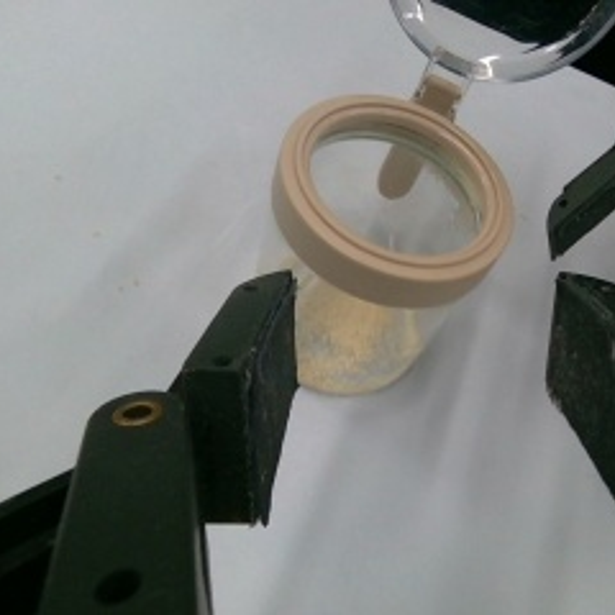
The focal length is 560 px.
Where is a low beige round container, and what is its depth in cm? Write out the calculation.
Position in the image: (390, 198)
Edge pixels: (369, 389), (406, 100)
Span in the image = √((406 − 369)² + (389 − 100)²) = 291 px
Physical span ≈ 11.3 cm
Distance = focal length × physical span / span in the image = 560 × 11.3 / 291 = 21.7 cm
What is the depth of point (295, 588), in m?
0.195
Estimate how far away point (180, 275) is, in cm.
24.4
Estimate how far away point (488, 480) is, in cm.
23.6
